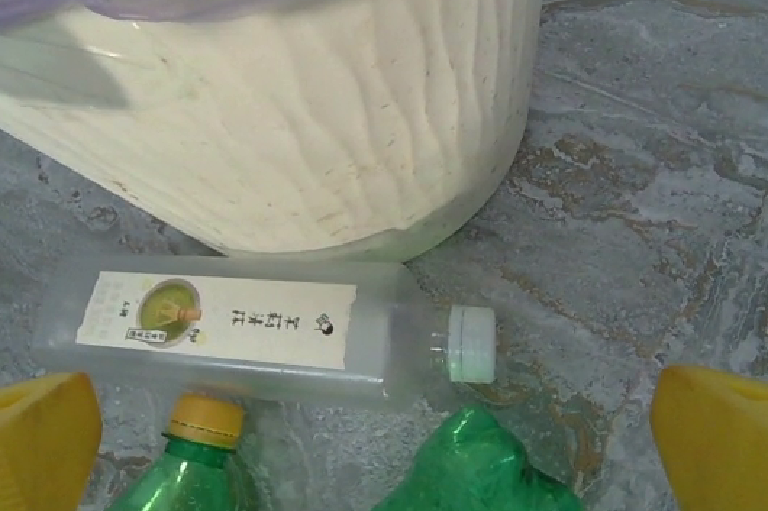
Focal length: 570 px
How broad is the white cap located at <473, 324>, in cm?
1.8

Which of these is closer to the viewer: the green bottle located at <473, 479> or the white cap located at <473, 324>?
green bottle

